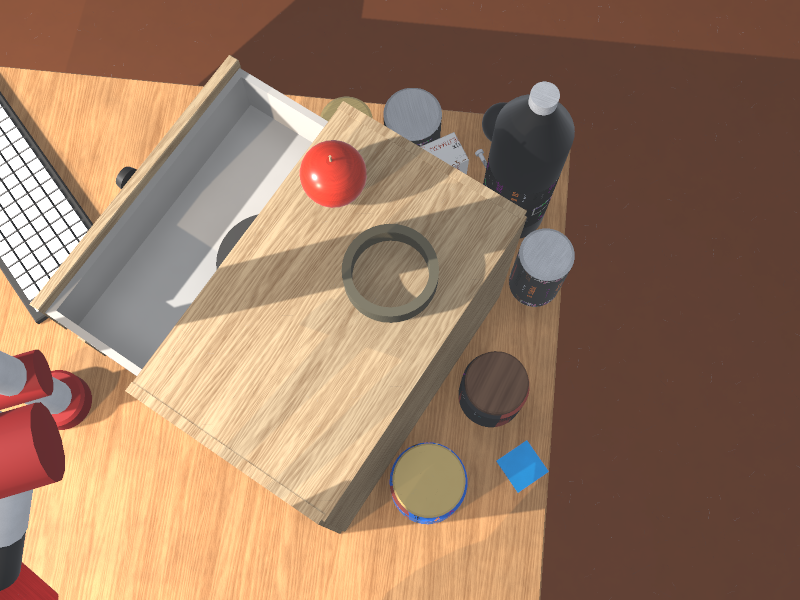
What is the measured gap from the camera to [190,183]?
40.34 inches

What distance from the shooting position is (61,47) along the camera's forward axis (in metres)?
2.310

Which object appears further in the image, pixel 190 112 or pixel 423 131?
pixel 423 131

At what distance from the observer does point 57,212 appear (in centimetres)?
121.1

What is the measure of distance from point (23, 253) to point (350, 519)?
21.83 inches

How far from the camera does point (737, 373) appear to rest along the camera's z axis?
6.772ft

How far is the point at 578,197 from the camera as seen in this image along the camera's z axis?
2186mm

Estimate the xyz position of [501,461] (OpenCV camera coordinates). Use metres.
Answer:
(0.126, 0.201, 1.129)

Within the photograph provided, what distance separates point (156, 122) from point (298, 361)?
0.552 metres

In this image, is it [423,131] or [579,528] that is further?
[579,528]

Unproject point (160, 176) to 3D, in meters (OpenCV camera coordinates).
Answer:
(-0.253, -0.130, 0.959)

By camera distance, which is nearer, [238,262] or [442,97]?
[238,262]

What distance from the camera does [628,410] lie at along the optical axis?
6.701 ft

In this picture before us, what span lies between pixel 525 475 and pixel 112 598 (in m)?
0.521

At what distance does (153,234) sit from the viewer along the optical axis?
3.307 ft

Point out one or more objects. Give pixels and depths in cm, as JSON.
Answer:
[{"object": "can", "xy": [541, 267], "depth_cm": 107.5}, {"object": "bottle", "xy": [530, 151], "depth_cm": 97.7}]

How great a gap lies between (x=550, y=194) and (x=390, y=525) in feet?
1.471

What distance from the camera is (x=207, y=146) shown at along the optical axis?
101.3 centimetres
